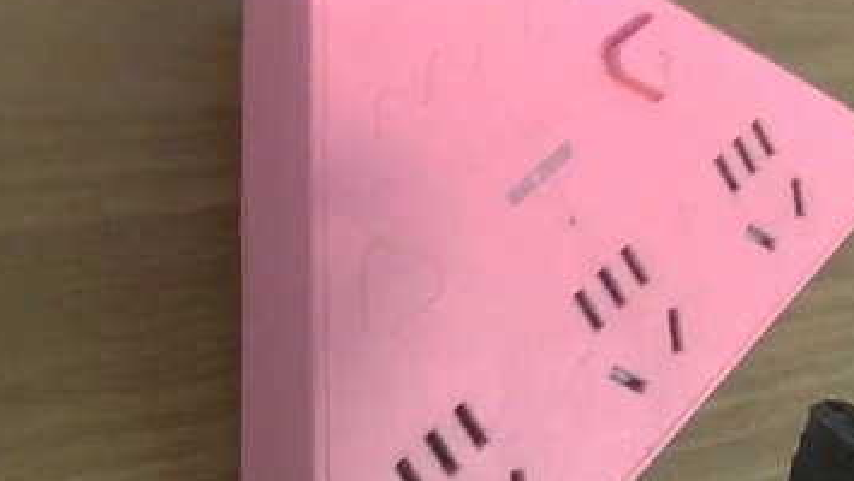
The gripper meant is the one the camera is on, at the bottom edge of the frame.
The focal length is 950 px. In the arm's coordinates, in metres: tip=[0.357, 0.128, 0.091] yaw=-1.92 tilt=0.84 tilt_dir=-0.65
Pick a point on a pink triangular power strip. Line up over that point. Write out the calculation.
Pink triangular power strip: pixel (528, 265)
Spot straight below the gripper: (270, 471)
Gap right in the image ≈ 0.040 m
Gap up in the image ≈ 0.031 m
Image right, in the arm's axes = (cos(yaw), sin(yaw)) = (cos(-1.92), sin(-1.92)) = (-0.342, -0.940)
Image up, in the arm's axes = (-sin(yaw), cos(yaw)) = (0.940, -0.342)
Move = gap right · image right + gap up · image up = 0.040 · (-0.342, -0.940) + 0.031 · (0.940, -0.342) = (0.015, -0.048) m
New position = tip + move = (0.357, 0.128) + (0.015, -0.048) = (0.372, 0.080) m
Length of the move = √(0.015² + (-0.048)²) = 0.050 m
Lined up to begin with (within 0.02 m)? 0.050 ≥ 0.02, so no
